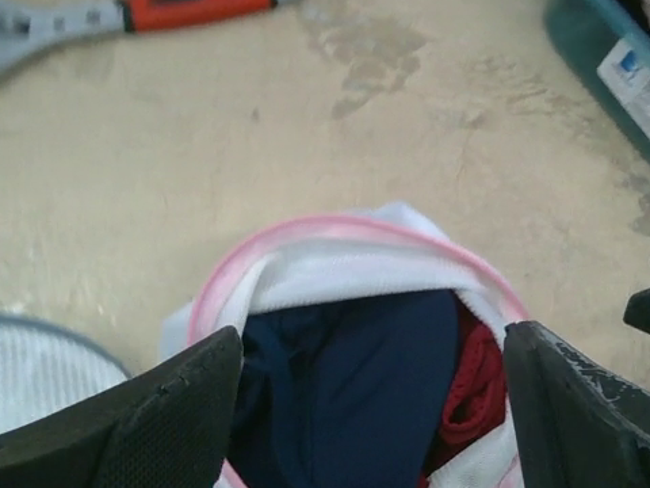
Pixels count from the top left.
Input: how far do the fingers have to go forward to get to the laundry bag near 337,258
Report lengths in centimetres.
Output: Approximately 9.7 cm.
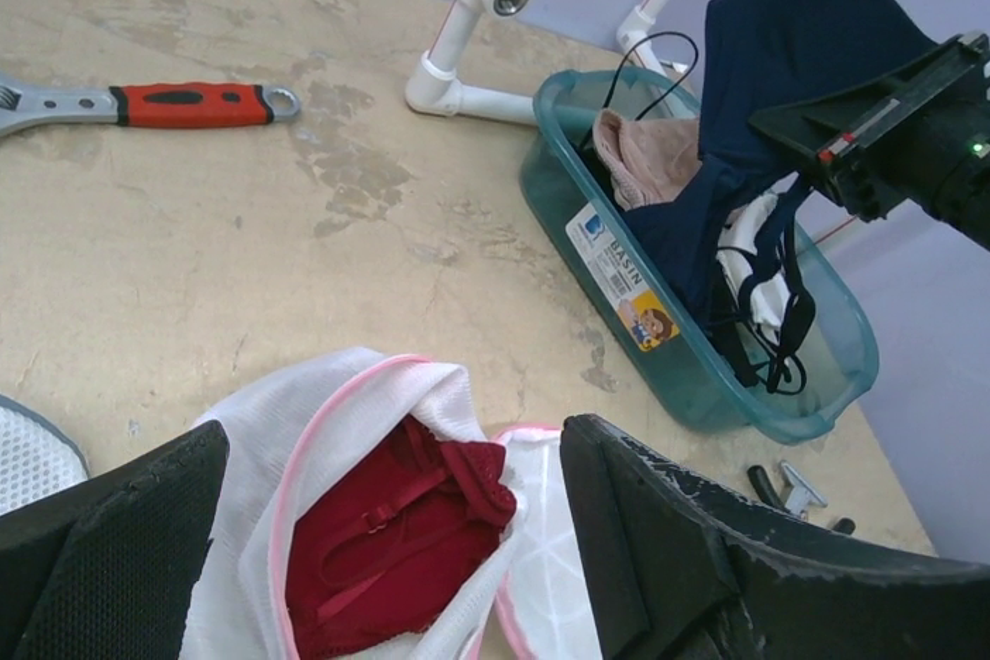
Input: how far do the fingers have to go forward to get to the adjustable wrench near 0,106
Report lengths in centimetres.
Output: Approximately 26.3 cm.
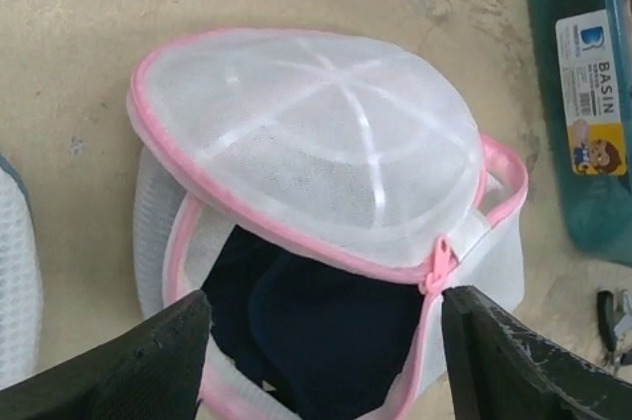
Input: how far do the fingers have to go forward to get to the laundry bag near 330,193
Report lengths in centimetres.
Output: Approximately 6.1 cm.
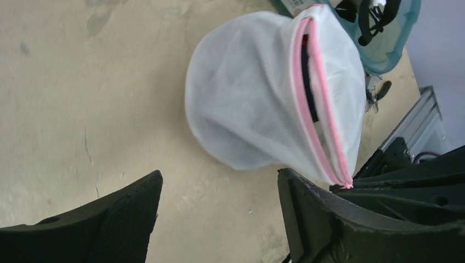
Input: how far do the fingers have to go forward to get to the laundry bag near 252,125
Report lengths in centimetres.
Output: Approximately 5.6 cm.
